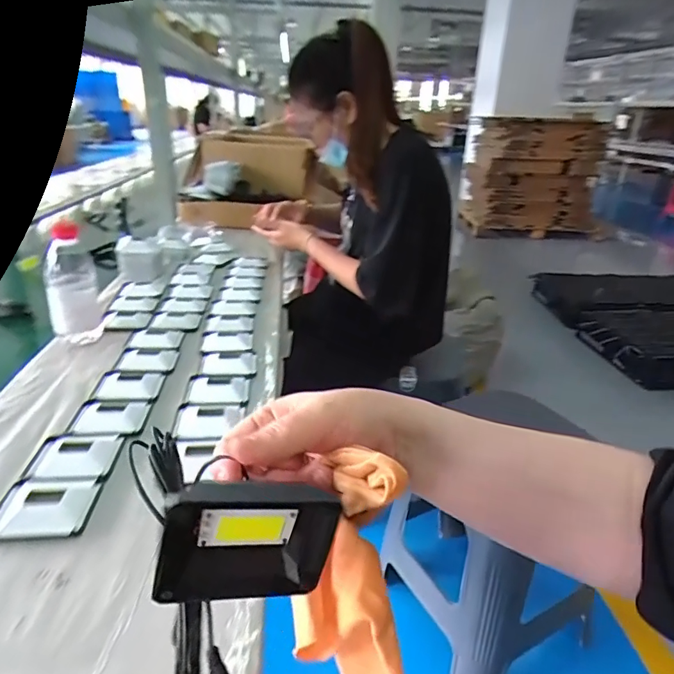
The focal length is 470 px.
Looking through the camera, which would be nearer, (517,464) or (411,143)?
(517,464)

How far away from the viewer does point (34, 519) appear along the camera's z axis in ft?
1.299

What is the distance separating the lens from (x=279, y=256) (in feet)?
4.333

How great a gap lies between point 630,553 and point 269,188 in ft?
4.615

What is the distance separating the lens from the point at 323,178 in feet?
7.334

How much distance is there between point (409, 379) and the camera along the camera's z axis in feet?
3.841

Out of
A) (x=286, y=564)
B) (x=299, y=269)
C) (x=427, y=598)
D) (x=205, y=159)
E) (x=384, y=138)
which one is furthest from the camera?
(x=299, y=269)

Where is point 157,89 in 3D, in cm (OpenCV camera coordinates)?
(-41.2, -57.0, 109.1)

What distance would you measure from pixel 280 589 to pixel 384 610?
55 millimetres

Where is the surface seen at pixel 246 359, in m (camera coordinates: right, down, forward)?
(-0.132, 0.032, 0.688)

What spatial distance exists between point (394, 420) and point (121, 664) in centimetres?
24.2

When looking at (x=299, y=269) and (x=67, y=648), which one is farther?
(x=299, y=269)

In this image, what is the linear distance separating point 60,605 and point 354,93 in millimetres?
877

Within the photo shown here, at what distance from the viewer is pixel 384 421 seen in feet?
0.946

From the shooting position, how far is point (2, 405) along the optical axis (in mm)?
570

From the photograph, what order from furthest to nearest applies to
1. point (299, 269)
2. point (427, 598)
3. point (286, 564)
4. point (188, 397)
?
point (299, 269)
point (427, 598)
point (188, 397)
point (286, 564)

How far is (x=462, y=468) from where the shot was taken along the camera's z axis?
0.299 meters

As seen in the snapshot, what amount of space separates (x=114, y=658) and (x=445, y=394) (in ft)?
3.290

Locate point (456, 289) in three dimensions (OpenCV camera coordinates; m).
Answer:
(0.490, -0.196, 1.943)

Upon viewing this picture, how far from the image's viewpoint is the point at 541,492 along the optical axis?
298mm

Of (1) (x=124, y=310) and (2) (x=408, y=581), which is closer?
(1) (x=124, y=310)

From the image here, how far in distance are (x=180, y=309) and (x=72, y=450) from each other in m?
0.373

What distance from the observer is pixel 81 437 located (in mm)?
490
